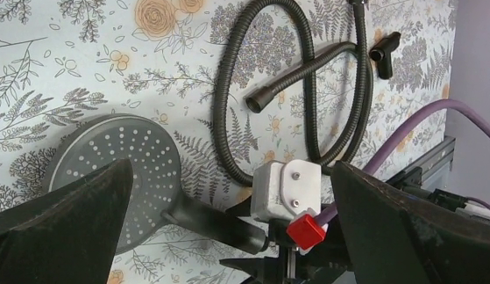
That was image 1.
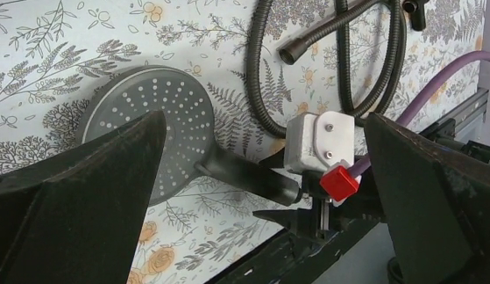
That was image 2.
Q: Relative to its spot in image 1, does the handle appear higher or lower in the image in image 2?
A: higher
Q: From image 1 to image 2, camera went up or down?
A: down
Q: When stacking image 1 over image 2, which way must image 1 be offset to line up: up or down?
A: up
